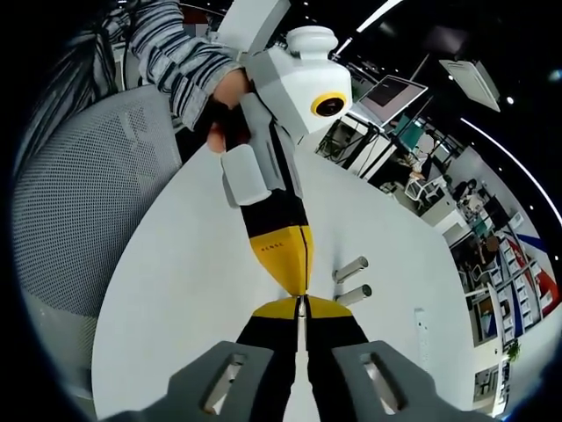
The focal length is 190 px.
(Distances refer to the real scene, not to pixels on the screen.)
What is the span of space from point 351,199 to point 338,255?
0.20 metres

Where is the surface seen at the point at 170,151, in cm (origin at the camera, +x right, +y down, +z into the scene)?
(-21.0, -10.9, 25.5)

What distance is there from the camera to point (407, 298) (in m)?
0.35

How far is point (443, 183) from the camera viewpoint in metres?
2.68

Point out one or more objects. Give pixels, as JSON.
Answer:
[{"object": "mesh chair", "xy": [97, 203]}]

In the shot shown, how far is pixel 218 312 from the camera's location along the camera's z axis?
7.25 inches

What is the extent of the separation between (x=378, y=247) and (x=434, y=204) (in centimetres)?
339.8

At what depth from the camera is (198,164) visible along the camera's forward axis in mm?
309

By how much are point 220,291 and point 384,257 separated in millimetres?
364

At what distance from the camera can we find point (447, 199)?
2.48 meters

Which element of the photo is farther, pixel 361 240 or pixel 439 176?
pixel 439 176

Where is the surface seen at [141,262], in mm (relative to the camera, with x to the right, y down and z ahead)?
(-187, 59, 168)

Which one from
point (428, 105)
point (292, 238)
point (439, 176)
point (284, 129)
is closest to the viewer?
point (292, 238)

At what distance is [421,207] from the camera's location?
125.20 inches

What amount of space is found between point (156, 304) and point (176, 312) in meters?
0.03

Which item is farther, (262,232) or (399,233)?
(399,233)

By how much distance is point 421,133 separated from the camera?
1.30 meters

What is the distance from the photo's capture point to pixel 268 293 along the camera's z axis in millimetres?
230
